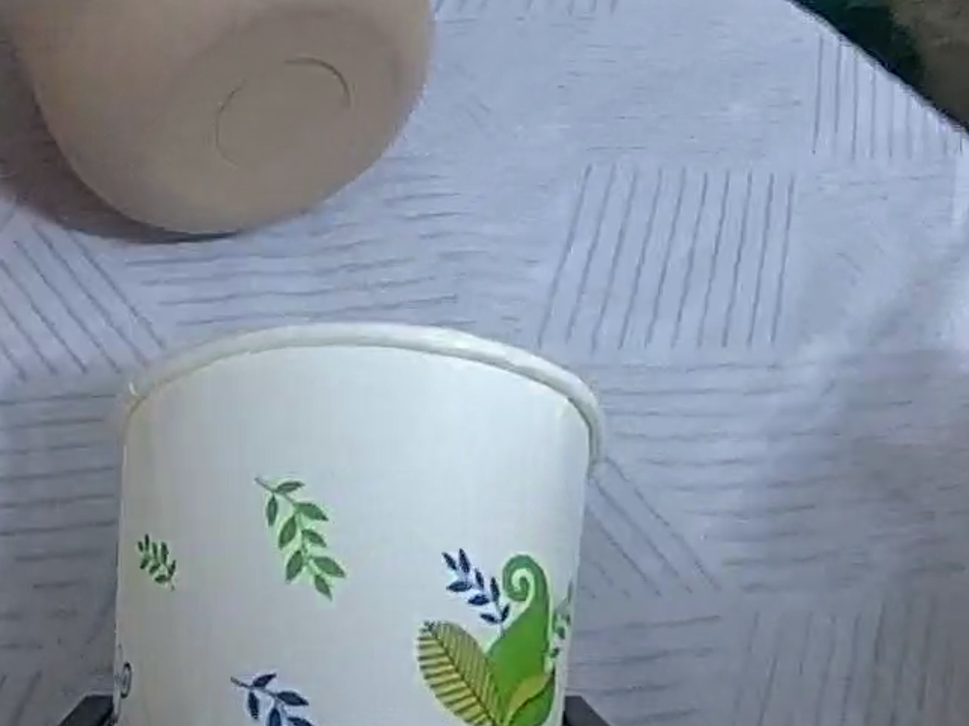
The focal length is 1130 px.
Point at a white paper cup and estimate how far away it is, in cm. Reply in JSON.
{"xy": [354, 512], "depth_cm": 11.5}
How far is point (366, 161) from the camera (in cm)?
21.2
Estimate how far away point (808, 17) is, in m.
0.277
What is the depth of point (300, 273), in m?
0.218
